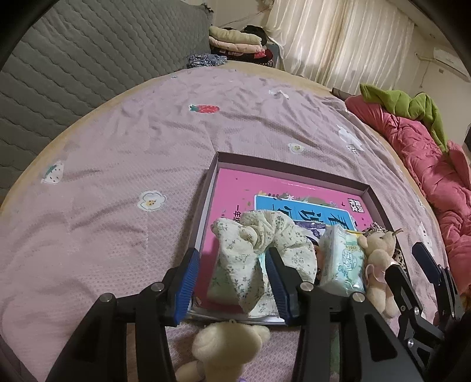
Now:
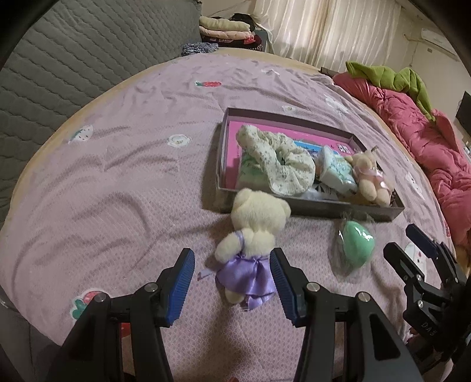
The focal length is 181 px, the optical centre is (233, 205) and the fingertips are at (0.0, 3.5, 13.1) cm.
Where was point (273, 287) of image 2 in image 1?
out of view
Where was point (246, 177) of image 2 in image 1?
[219, 289]
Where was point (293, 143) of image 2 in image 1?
[293, 230]
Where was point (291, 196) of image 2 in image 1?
[275, 318]
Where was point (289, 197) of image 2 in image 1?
[270, 322]
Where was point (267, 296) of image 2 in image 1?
out of view
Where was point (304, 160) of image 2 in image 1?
[304, 261]
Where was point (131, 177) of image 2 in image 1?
[95, 248]
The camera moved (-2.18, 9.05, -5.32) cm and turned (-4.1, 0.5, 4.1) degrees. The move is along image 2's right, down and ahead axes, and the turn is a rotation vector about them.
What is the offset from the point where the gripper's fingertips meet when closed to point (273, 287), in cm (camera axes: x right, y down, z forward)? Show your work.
Match in image 1: out of view, so can't triangulate
Depth ≈ 14.4 cm
Right of the camera ≈ 3.4 cm
Down from the camera ≈ 7.2 cm
Offset = (right, down, depth) − fingertips = (3.4, 7.2, 14.4) − (0.0, 3.5, 13.1) = (3.4, 3.7, 1.3) cm
Between the fingers? no
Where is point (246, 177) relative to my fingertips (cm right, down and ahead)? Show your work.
Match in image 1: (219, 289)
Lens distortion: small
Without the rotation = (219, 289) rotated by (4.1, -0.5, -4.1) degrees = (223, 275)
Shift in y = 275 − 177 = 98 px
Pixels from centre = 275 − 205 = 70 px
Depth = (focal length × move down − pixels from centre × move ahead) ÷ shift = (181 × 9.05 − 70 × (-5.32)) ÷ 98 = (1638.05 − (-372.4)) ÷ 98 = 2010.45 ÷ 98 = 20.5 cm
Right of the camera = (x − centre x) × depth ÷ focal length = (246 − 233) × 20.5 ÷ 181 = 1.5 cm
Down from the camera = (y − centre y) × depth ÷ focal length = (177 − 205) × 20.5 ÷ 181 = -3.2 cm
Offset = (right, down, depth) − fingertips = (1.5, -3.2, 20.5) − (0.0, 3.5, 13.1) = (1.5, -6.7, 7.4) cm
Between the fingers? no
